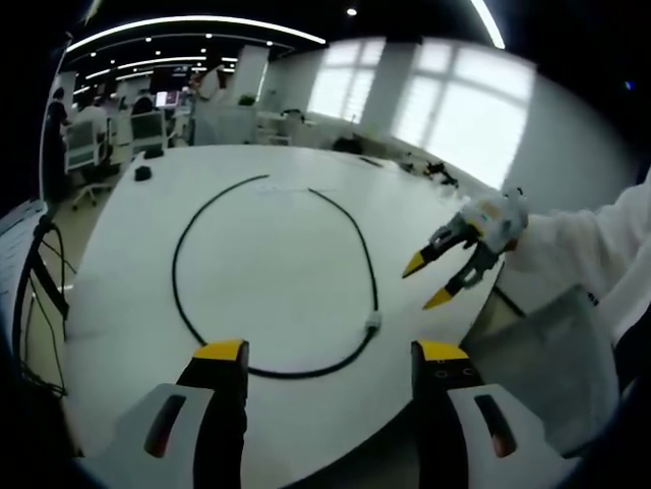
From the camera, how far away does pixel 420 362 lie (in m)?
0.083

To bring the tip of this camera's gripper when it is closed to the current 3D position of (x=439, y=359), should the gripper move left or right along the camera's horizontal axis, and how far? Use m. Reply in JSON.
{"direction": "right", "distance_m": 0.050}

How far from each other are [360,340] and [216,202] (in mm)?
438

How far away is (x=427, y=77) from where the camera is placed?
6.099 feet

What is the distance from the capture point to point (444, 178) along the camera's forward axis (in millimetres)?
1601

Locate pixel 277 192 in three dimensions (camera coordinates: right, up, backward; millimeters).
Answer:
(-146, 153, -591)

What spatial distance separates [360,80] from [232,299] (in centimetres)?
355.1

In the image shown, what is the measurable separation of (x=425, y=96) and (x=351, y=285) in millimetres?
2761

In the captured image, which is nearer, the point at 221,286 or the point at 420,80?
the point at 221,286

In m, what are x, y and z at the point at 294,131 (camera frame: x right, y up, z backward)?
(-0.459, 1.548, -2.626)

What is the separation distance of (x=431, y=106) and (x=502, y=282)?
226.7 cm

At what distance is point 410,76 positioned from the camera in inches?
79.54

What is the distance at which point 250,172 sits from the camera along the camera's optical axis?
2.197 feet

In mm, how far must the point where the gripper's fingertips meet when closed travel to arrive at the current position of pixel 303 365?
144

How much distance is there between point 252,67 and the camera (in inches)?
132.35

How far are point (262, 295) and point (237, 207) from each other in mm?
267

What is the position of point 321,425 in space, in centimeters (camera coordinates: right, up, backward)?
(-0.6, -19.1, -16.9)

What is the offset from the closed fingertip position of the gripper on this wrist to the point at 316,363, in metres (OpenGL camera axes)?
(-0.017, -0.085, -0.118)

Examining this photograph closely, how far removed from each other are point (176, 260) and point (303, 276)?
22.1cm

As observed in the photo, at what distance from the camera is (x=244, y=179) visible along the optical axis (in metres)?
0.612

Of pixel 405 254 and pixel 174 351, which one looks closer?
pixel 174 351

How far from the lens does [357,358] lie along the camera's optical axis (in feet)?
0.827

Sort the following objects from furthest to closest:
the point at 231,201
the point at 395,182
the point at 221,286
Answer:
the point at 395,182
the point at 231,201
the point at 221,286

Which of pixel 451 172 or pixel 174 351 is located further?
pixel 451 172

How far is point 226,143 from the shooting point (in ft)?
3.752

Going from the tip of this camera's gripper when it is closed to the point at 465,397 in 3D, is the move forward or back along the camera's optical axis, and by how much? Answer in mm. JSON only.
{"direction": "back", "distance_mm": 66}

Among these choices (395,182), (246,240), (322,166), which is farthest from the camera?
(395,182)
